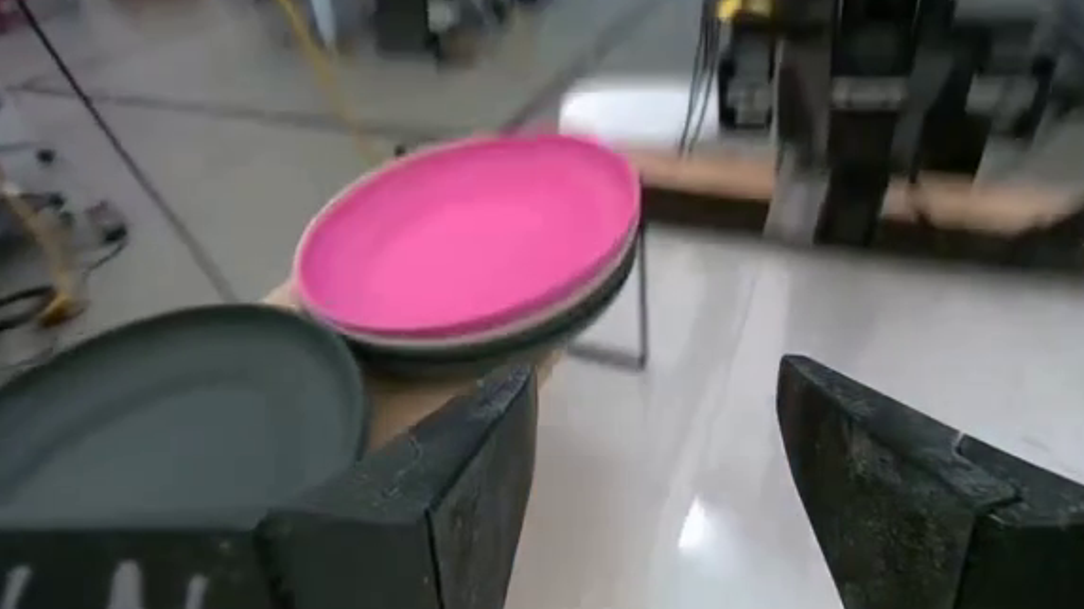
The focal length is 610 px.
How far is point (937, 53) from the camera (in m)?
0.343
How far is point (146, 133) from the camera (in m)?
3.141
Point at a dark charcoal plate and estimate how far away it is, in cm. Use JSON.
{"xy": [192, 417], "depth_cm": 28.7}
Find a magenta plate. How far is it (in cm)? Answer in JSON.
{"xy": [477, 231], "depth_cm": 38.0}
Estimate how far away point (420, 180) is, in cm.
39.6
